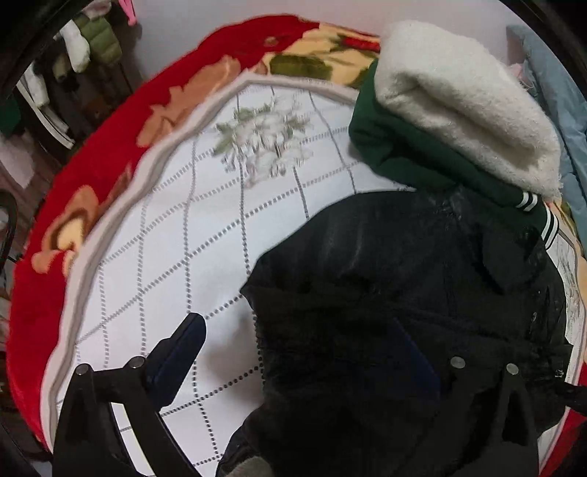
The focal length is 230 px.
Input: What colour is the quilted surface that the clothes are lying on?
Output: White
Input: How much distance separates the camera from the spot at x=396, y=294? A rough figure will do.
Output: roughly 18 centimeters
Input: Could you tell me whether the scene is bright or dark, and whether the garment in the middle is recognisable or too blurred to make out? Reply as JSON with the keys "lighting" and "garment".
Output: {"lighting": "bright", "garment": "recognisable"}
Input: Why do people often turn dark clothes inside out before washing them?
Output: To help prevent fading
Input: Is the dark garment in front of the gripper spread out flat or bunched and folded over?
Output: Bunched and folded over
